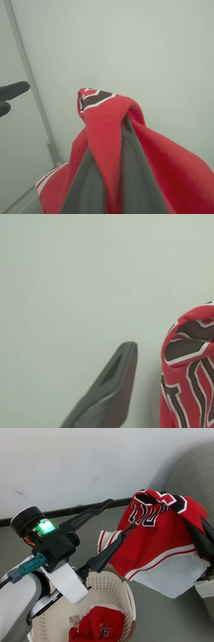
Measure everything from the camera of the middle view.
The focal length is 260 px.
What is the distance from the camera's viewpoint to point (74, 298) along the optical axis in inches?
22.31

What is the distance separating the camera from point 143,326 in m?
0.687

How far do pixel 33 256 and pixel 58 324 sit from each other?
12.8cm

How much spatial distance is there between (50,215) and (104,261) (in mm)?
137

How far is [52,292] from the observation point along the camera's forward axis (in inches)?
21.23

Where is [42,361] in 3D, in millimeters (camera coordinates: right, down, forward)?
(-109, 73, 535)

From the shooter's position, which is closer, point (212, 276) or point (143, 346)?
point (143, 346)

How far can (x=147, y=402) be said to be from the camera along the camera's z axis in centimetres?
71.2

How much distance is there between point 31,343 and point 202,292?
0.566 meters

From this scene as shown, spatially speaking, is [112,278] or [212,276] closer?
[112,278]

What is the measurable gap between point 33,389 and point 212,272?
67.6 cm

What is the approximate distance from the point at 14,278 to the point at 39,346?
0.407 feet

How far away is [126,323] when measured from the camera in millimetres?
651

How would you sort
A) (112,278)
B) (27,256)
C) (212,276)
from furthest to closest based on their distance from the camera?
(212,276) → (112,278) → (27,256)

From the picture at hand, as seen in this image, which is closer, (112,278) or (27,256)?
(27,256)

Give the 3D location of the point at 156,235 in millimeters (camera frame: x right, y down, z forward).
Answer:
(127, -231, 699)

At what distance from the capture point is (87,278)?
1.911 ft

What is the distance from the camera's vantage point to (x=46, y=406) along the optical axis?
1.782ft

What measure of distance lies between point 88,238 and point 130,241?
11.6 centimetres

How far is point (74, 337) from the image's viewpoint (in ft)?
1.868

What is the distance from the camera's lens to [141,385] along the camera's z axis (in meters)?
0.691

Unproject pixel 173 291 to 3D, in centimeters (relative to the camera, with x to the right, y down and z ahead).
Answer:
(18.8, -8.5, 75.5)

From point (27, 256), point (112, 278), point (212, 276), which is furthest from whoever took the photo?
point (212, 276)
